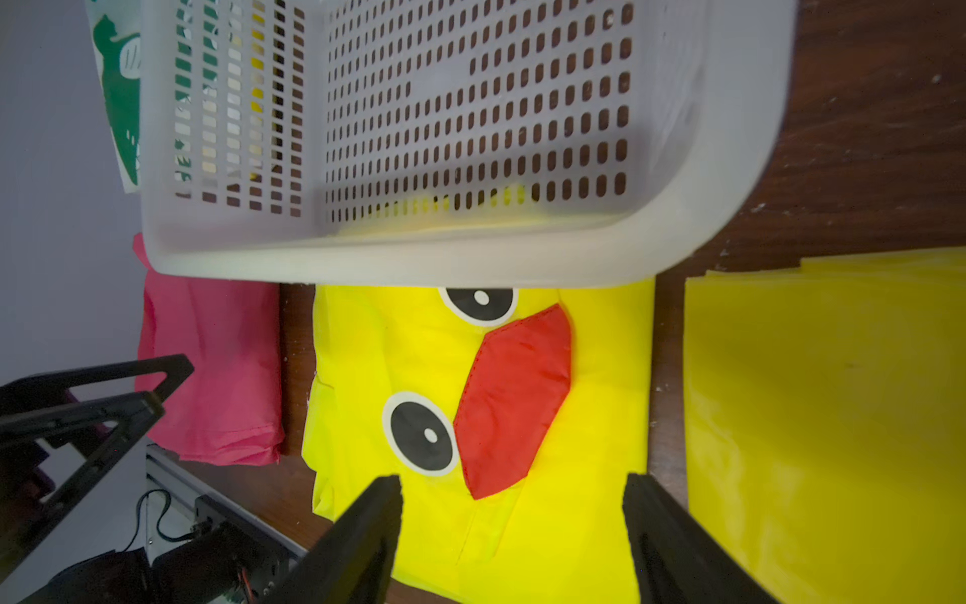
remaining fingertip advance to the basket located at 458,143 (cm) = 19.0
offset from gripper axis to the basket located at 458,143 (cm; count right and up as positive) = [-3.0, 7.6]
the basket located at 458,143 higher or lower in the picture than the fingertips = higher
